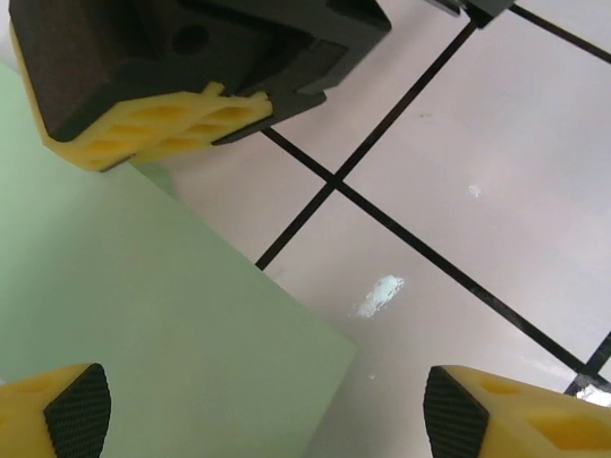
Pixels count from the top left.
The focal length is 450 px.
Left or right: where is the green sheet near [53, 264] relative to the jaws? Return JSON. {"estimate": "left"}
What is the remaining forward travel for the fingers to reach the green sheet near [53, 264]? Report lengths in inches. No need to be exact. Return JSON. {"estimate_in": 3}
